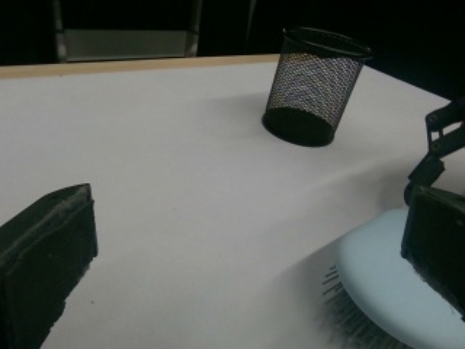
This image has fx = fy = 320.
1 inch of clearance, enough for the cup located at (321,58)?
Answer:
No
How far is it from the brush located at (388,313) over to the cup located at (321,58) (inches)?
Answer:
8.5 inches
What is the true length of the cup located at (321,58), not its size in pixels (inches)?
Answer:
4.8 inches
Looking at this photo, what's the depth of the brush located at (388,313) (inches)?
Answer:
5.6 inches
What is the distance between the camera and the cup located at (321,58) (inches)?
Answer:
11.1 inches
